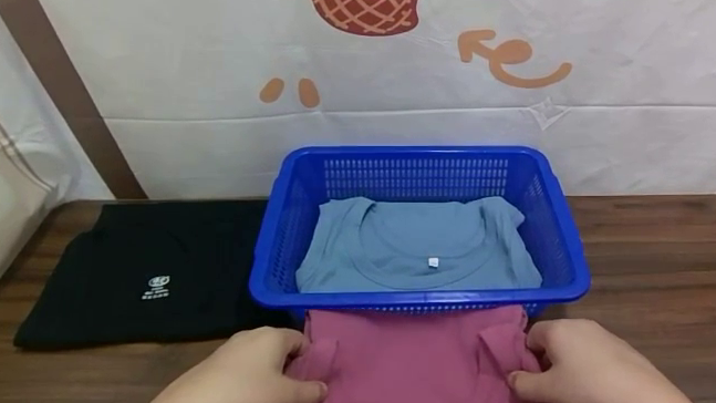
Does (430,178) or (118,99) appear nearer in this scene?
(118,99)

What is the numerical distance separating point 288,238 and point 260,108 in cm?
18.1

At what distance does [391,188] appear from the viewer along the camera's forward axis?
0.751 metres

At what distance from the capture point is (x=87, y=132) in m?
0.727

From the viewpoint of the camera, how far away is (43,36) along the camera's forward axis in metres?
0.605

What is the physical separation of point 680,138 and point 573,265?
1.036ft

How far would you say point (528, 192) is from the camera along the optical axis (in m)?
0.692

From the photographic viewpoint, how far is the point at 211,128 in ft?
2.299

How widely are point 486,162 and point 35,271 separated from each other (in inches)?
23.22

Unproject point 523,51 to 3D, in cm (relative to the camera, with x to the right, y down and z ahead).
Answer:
(19.8, -20.1, 60.4)

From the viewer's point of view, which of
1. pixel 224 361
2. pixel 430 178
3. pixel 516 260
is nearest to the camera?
pixel 224 361

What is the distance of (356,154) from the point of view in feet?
2.425

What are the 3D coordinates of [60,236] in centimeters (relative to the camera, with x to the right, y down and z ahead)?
(-38.6, 4.8, 77.7)

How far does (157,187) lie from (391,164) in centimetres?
33.4

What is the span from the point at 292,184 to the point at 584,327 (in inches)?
15.54

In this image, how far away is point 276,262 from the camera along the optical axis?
1.991 feet

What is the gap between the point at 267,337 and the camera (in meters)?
0.451

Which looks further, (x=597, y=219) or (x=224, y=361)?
(x=597, y=219)

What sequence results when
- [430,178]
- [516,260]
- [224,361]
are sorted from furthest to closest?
[430,178] → [516,260] → [224,361]

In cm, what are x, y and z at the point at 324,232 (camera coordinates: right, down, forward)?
(-4.0, 4.2, 70.5)

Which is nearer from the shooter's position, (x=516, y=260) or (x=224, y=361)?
(x=224, y=361)

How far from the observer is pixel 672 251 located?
69.3 centimetres

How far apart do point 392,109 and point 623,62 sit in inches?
11.76
